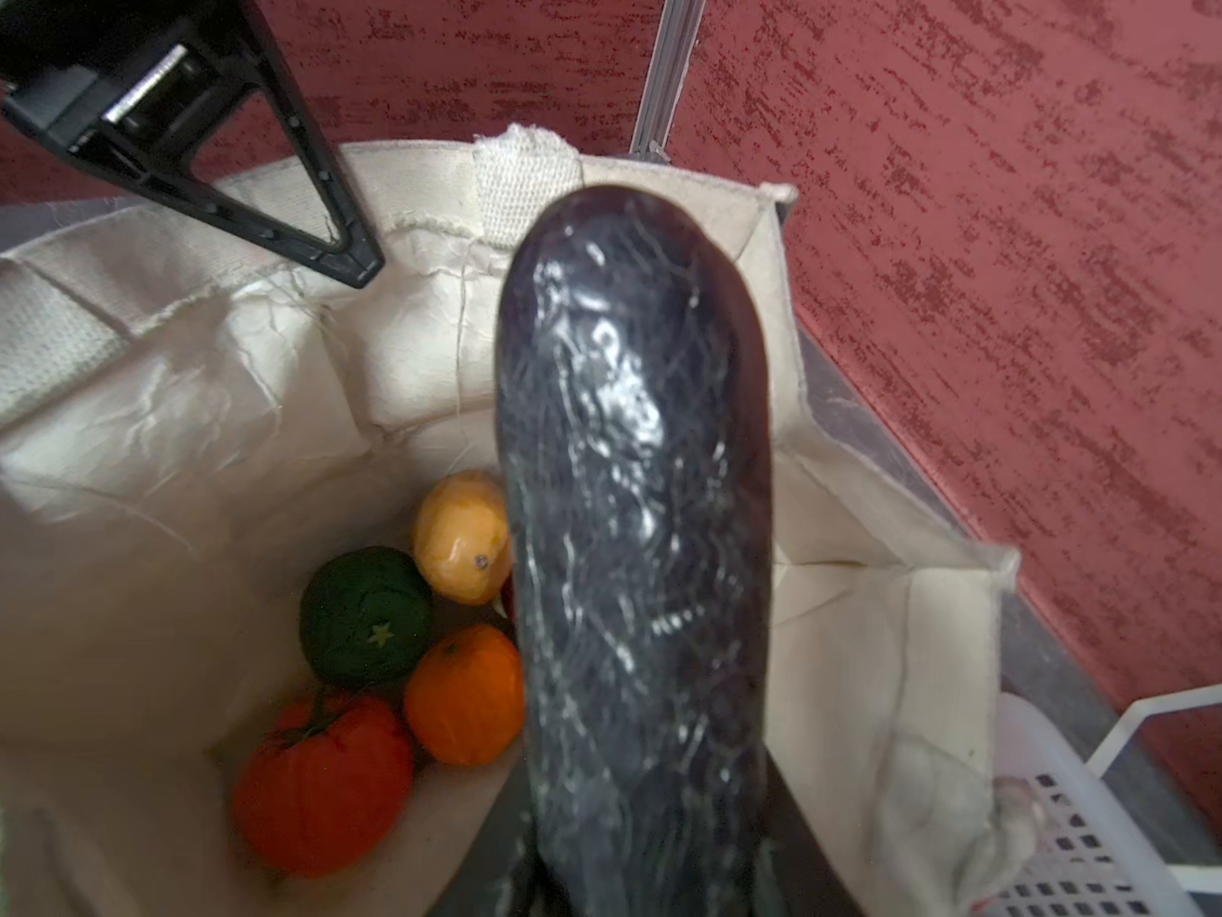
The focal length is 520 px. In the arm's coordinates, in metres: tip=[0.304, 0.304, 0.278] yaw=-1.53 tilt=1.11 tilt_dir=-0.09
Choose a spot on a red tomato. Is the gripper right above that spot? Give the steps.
Red tomato: pixel (321, 793)
Spot straight below the gripper: (626, 739)
Gap right in the picture ≈ -0.088 m
Gap up in the picture ≈ 0.004 m
Picture right, in the arm's axes = (cos(yaw), sin(yaw)) = (cos(-1.53), sin(-1.53)) = (0.041, -0.999)
Picture up, in the arm's axes = (-sin(yaw), cos(yaw)) = (0.999, 0.041)
Move = gap right * picture right + gap up * picture up = -0.088 * (0.041, -0.999) + 0.004 * (0.999, 0.041) = (0.000, 0.088) m
Target = tip + move = (0.304, 0.304) + (0.000, 0.088) = (0.304, 0.392) m
Distance to move = sqrt(0.000^2 + 0.088^2) = 0.088 m
Lined up (within 0.02 m)? 0.088 >= 0.02, so no
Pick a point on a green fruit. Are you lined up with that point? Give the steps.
Green fruit: pixel (364, 627)
Spot straight below the gripper: (626, 739)
Gap right in the picture ≈ -0.086 m
Gap up in the picture ≈ 0.068 m
Picture right, in the arm's axes = (cos(yaw), sin(yaw)) = (cos(-1.53), sin(-1.53)) = (0.041, -0.999)
Picture up, in the arm's axes = (-sin(yaw), cos(yaw)) = (0.999, 0.041)
Move = gap right * picture right + gap up * picture up = -0.086 * (0.041, -0.999) + 0.068 * (0.999, 0.041) = (0.064, 0.089) m
Target = tip + move = (0.304, 0.304) + (0.064, 0.089) = (0.368, 0.393) m
Distance to move = sqrt(0.064^2 + 0.089^2) = 0.110 m
Lined up (within 0.02 m)? 0.110 >= 0.02, so no
